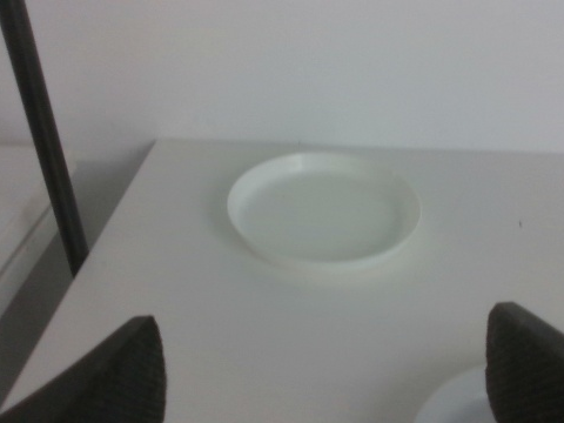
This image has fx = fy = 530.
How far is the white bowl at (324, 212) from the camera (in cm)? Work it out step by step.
True size ≈ 18.8 cm
Opposite edges: (227, 213), (420, 213)
Size in the image = 420 − 227 = 193 px
Depth = focal length × true size / size in the image = 530 × 18.8 / 193 = 51.6 cm
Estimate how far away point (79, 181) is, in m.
0.69
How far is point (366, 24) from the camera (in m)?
0.57
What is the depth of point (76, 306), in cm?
42.1
